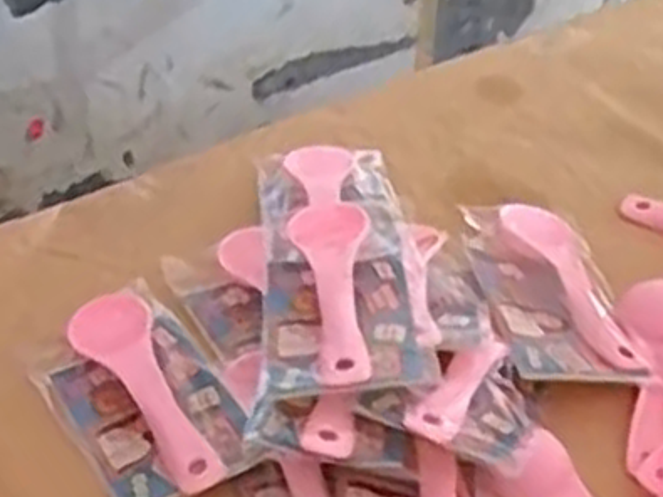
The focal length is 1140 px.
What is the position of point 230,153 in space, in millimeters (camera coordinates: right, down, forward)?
(-55, -51, 619)

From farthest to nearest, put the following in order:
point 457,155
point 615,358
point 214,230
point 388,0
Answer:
1. point 388,0
2. point 457,155
3. point 214,230
4. point 615,358

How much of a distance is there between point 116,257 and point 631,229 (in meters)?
0.262

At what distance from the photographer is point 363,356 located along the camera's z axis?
0.444 m

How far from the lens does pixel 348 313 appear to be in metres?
0.469

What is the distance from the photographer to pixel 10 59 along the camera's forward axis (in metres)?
1.106

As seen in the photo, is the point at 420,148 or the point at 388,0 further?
the point at 388,0

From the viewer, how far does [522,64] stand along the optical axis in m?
0.689

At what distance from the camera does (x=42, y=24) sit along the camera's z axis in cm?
109.9

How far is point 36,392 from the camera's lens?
1.573 feet

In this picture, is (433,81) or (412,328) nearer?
(412,328)

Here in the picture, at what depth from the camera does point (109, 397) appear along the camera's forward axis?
482 millimetres

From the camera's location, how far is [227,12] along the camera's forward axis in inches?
47.43

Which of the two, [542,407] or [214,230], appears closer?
[542,407]

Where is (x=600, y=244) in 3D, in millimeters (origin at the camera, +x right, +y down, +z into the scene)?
(136, -2, 584)

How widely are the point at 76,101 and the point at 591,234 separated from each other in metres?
0.720

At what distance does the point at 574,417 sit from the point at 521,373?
2.8cm

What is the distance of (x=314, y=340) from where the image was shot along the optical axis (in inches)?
18.37

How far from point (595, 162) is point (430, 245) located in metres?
0.140

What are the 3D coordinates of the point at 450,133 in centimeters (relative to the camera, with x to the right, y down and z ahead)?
(6.6, -6.3, 63.6)

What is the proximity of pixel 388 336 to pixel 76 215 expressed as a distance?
197 mm

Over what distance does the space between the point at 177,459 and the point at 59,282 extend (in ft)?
0.402

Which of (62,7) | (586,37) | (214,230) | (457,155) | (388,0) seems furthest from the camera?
(388,0)
